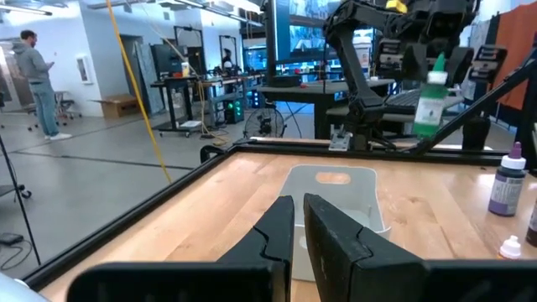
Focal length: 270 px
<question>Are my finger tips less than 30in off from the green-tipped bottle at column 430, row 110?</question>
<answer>yes</answer>
